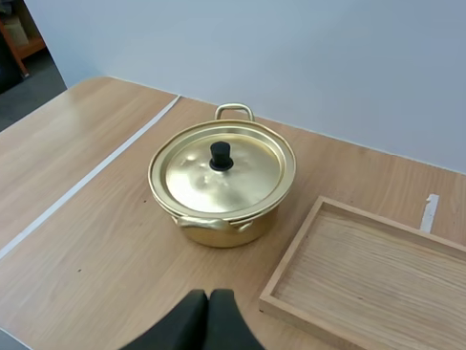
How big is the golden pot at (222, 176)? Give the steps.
Actual size ≈ 16.5 cm
Edges: (186, 129), (269, 227)
Apparent size = √((269 - 186)² + (227 - 129)²) = 128 px
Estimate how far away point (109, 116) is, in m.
0.637
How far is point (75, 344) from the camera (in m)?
0.365
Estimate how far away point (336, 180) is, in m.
0.510
